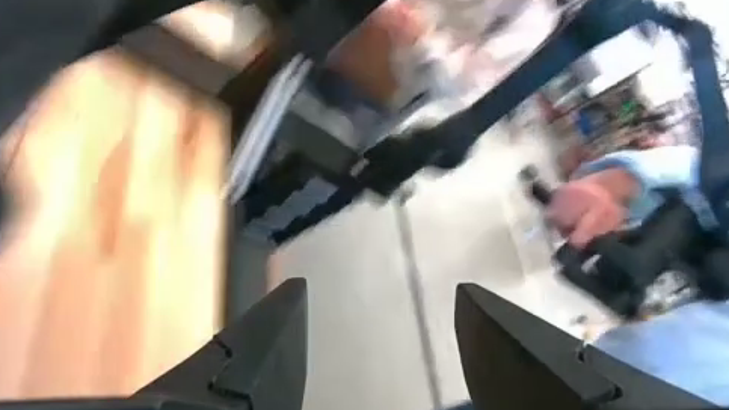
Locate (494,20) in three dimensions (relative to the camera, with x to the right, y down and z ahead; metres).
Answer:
(0.377, -0.540, 1.455)

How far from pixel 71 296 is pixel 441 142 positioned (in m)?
0.462

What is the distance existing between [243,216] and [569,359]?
0.440m

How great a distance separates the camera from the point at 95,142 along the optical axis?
0.385m

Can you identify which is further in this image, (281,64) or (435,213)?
(435,213)

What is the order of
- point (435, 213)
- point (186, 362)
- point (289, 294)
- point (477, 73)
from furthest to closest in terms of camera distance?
point (435, 213) > point (477, 73) > point (289, 294) > point (186, 362)

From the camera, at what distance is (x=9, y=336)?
0.910 ft

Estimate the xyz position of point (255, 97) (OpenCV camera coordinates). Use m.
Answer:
(-0.117, -0.115, 0.520)

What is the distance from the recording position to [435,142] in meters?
0.644

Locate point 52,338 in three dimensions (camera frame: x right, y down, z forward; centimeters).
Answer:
(-19.7, 8.4, 29.5)

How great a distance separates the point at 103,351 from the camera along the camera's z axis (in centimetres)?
31.6

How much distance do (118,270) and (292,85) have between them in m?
0.252

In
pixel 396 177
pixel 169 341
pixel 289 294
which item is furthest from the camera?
pixel 396 177

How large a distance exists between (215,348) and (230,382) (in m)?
0.011

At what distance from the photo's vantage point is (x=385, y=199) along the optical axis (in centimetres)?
71.3

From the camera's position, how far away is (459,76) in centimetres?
149.2

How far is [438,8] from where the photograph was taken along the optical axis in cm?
150.1

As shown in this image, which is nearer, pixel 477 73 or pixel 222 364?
pixel 222 364

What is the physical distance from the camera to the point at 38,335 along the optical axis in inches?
11.41

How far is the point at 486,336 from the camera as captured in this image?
88 mm

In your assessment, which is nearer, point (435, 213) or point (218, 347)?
point (218, 347)

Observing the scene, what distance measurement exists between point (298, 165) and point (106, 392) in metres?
0.366

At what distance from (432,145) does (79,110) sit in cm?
41.2
